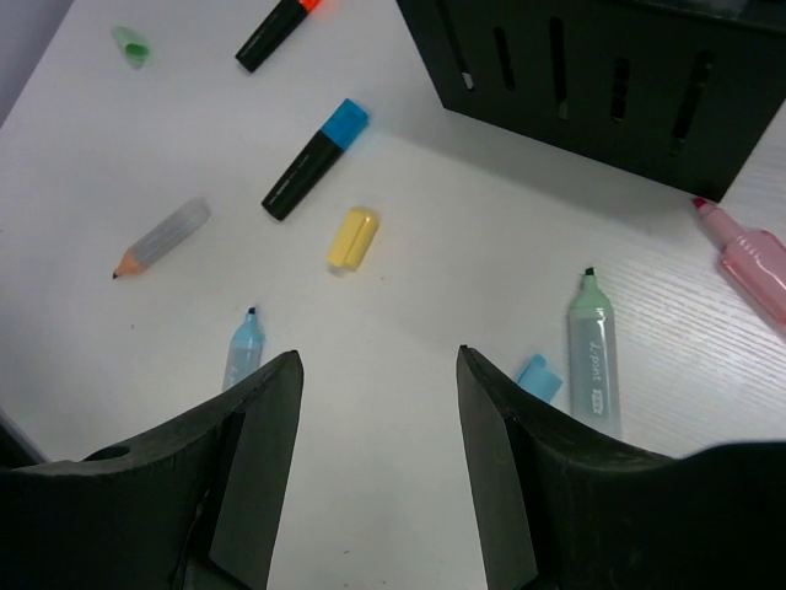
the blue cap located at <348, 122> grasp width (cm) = 3.3
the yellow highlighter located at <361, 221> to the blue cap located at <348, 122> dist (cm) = 8.3
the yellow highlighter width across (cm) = 2.3
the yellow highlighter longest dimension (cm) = 4.4
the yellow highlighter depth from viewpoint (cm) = 33.4
